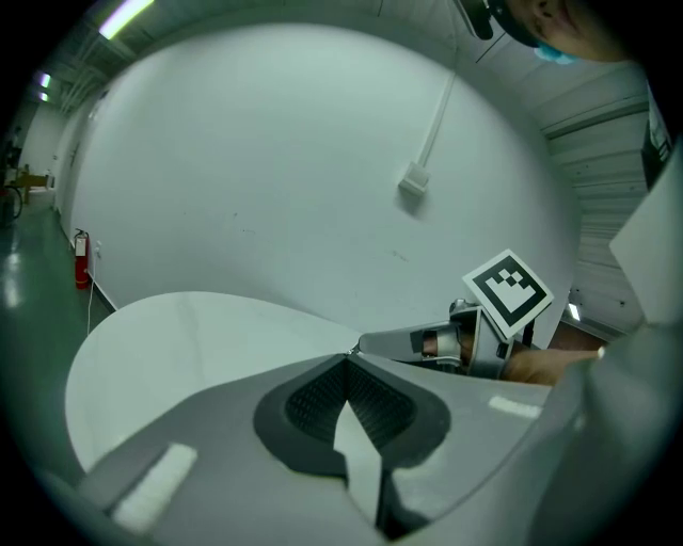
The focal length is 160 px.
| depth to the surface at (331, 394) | 8.3 centimetres |
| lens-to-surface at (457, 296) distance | 59.1 centimetres |
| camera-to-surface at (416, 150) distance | 46.8 centimetres |
